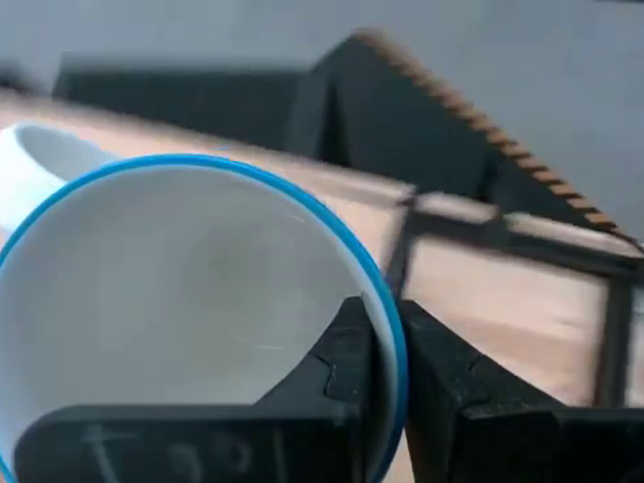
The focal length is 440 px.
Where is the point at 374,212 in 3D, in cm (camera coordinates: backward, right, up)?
(-43.9, 5.4, 2.9)

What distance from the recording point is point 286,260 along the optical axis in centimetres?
13.1

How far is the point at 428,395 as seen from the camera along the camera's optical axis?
0.251ft

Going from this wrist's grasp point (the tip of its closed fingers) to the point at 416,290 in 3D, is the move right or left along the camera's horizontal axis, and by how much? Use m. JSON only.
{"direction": "right", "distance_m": 0.076}

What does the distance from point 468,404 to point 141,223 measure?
0.097 meters

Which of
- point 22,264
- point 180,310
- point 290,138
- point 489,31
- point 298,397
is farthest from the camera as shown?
point 489,31

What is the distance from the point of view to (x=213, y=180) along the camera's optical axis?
0.109 meters

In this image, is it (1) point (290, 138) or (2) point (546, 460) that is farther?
(1) point (290, 138)

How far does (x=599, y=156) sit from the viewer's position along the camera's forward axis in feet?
3.761

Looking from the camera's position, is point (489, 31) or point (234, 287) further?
point (489, 31)

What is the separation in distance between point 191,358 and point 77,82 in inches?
37.54

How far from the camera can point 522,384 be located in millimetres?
62

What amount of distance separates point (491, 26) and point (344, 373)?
1.539m

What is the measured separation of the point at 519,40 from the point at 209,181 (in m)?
1.475

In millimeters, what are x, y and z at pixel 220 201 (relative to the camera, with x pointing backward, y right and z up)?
(-120, -28, 11)

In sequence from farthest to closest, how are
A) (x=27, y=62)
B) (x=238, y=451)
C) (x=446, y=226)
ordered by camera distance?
(x=27, y=62)
(x=446, y=226)
(x=238, y=451)

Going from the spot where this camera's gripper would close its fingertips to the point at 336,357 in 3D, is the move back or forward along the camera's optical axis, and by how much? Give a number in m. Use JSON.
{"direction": "back", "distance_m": 0.036}

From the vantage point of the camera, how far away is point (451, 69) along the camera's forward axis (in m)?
1.304

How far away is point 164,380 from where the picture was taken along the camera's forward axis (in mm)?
132

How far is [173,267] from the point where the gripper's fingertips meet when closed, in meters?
0.065

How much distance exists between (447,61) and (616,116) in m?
0.506

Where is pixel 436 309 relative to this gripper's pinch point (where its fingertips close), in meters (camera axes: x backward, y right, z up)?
(-0.296, 0.093, -0.044)

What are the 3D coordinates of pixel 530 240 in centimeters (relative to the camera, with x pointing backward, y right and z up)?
(-40.4, 19.9, 0.1)

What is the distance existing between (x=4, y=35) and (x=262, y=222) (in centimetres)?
199.7

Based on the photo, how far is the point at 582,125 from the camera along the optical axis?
3.873 feet

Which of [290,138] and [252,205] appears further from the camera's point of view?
[290,138]

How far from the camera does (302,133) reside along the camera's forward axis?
79.3 centimetres
